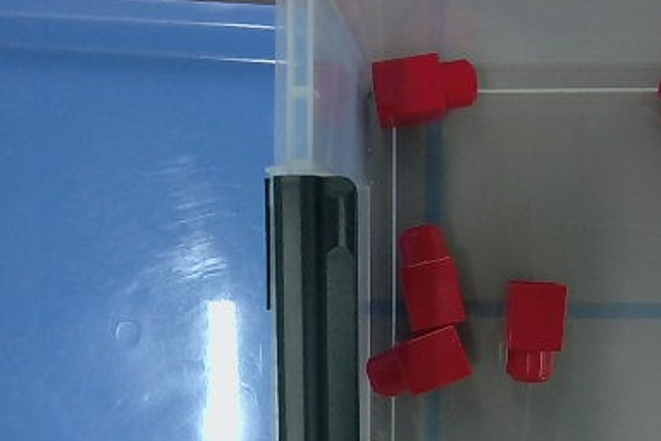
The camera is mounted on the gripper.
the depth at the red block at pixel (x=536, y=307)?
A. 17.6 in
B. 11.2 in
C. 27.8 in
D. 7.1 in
A
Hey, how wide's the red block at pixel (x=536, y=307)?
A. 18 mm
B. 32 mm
B
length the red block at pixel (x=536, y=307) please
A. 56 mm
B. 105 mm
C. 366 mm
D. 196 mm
A
